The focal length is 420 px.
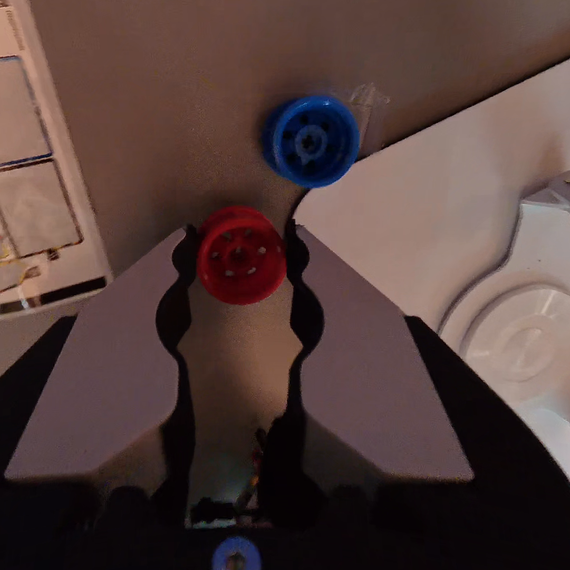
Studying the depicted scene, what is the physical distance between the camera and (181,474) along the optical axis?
0.204 meters

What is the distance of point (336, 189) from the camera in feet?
0.560

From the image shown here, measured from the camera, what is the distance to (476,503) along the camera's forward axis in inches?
2.52

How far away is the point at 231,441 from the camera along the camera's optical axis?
20.5 cm

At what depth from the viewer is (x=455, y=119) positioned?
0.173 m

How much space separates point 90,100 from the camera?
5.46 inches

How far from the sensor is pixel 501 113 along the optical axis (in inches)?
6.95

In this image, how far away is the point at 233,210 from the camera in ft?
0.484

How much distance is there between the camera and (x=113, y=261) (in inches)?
6.32

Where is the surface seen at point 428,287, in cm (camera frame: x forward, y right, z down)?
(19.8, 6.2, 0.0)

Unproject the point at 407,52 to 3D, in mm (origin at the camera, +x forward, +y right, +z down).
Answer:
(162, 45, -87)

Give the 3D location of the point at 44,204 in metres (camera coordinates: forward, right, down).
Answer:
(0.145, -0.088, -0.030)

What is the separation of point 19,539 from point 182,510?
0.177 m

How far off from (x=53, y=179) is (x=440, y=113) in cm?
15.0

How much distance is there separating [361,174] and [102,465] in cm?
14.2
